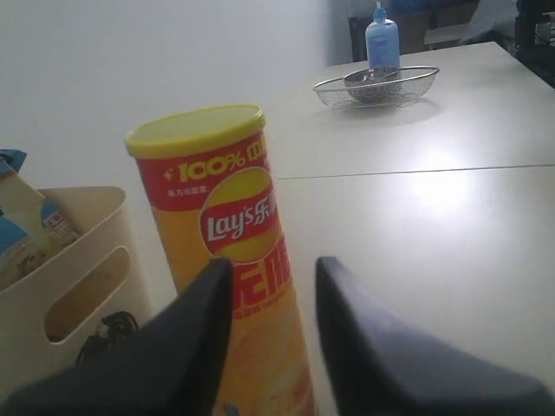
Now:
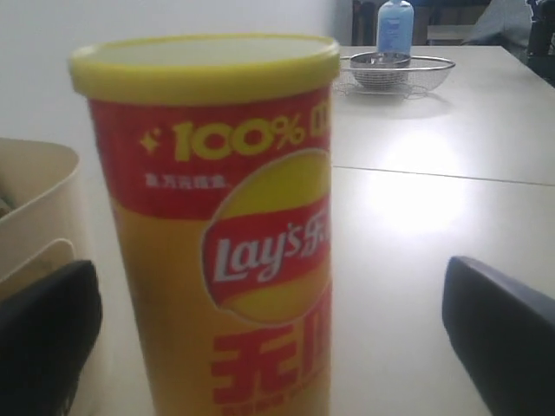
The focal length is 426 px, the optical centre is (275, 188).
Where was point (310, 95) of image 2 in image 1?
[245, 141]
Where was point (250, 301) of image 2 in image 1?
[230, 250]
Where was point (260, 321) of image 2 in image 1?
[238, 262]
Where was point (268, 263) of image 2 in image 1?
[236, 229]
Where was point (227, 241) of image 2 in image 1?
[212, 218]
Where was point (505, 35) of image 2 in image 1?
[497, 31]
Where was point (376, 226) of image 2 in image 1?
[364, 219]
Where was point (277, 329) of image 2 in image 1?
[249, 266]
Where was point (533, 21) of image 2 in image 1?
[517, 15]
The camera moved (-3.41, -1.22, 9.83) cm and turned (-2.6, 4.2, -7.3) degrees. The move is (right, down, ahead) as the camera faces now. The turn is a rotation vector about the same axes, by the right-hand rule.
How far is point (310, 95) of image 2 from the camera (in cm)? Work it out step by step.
In image 1: (245, 141)
Lens distortion: small
Corrected for the turn = (245, 141) rotated by (2.6, -4.2, 7.3) degrees = (221, 115)
Disparity in x = 221 - 310 = -89 px
Pixels from centre = 221 - 275 = -54 px
Depth = (focal length * move right - pixels from centre * move ahead) / disparity = (426 * (-3.41) - (-54) * 9.83) / (-89) = (-1452.66 - (-530.82)) / (-89) = -921.84 / (-89) = 10.4 cm
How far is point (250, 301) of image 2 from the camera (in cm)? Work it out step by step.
In image 1: (230, 250)
Lens distortion: small
Corrected for the turn = (230, 250) rotated by (2.6, -4.2, 7.3) degrees = (192, 223)
Disparity in y = 223 - 301 = -78 px
Pixels from centre = 223 - 188 = 35 px
Depth = (focal length * move down - pixels from centre * move ahead) / disparity = (426 * (-1.22) - 35 * 9.83) / (-78) = (-519.72 - 344.05) / (-78) = -863.77 / (-78) = 11.1 cm
